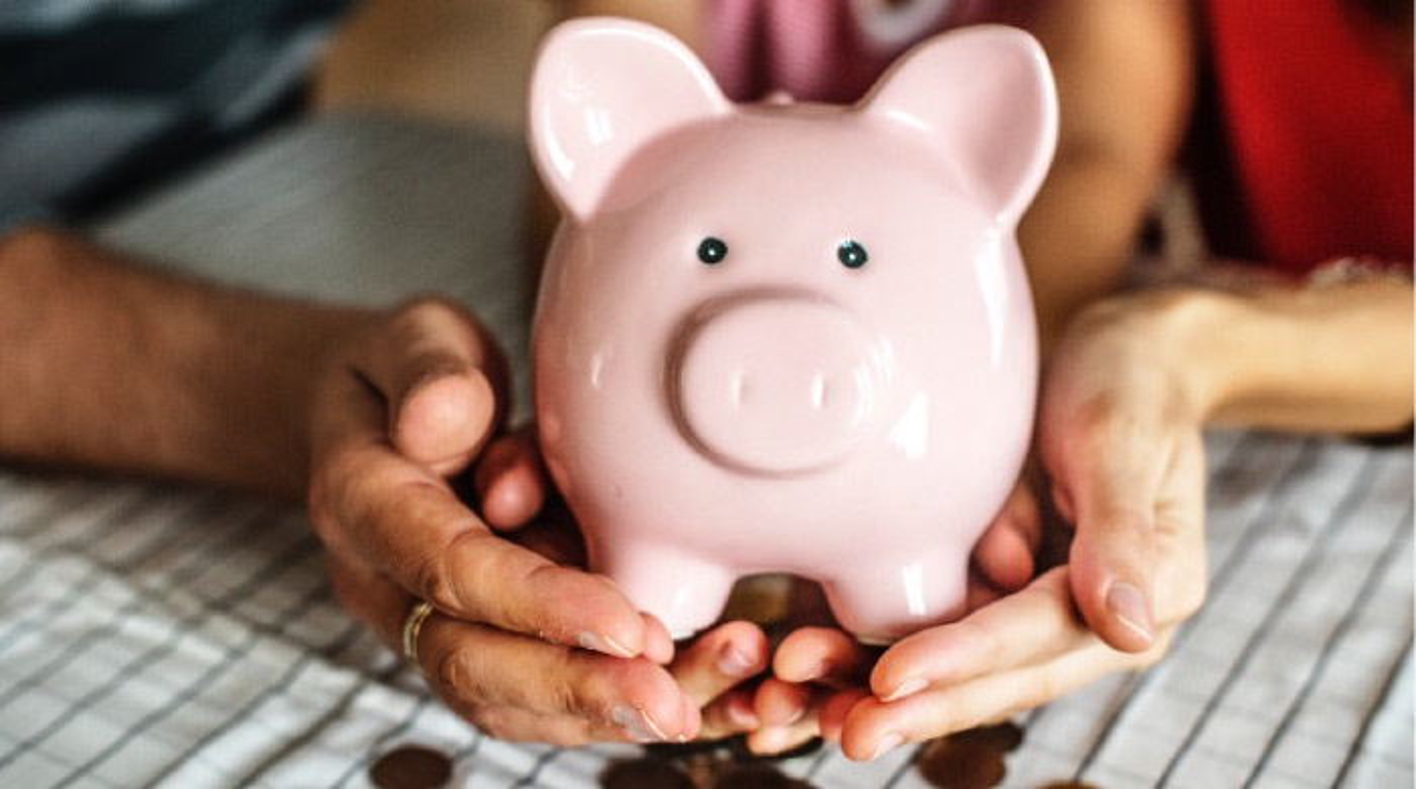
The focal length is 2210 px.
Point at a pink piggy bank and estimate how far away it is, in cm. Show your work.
Position in the image: (785, 318)
Edges: (785, 100), (846, 628)
Apparent size = sqrt((846 - 785)^2 + (628 - 100)^2) = 532 px
Actual size: about 13.2 cm
Depth = focal length * actual size / apparent size = 2210 * 13.2 / 532 = 54.8 cm
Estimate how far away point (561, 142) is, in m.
0.566
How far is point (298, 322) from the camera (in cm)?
74.3
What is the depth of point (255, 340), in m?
0.748
